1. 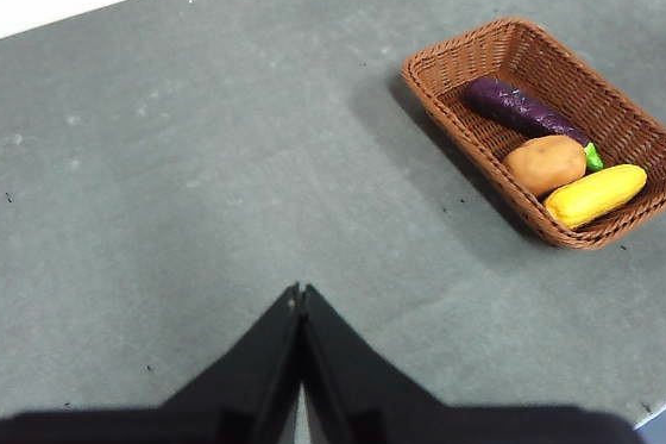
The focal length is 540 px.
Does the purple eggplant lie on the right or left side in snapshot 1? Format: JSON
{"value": "right"}

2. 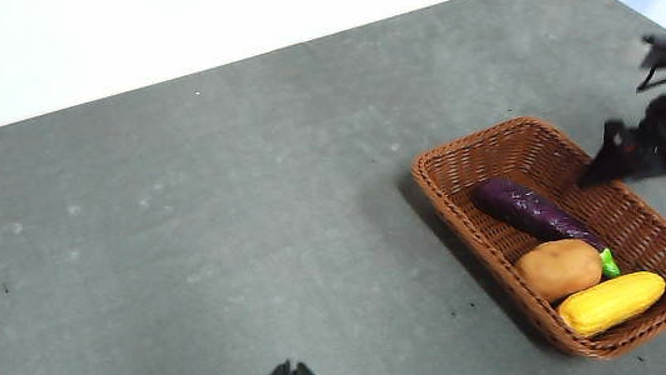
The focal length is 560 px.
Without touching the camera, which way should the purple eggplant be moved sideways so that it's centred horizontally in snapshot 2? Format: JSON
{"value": "left"}

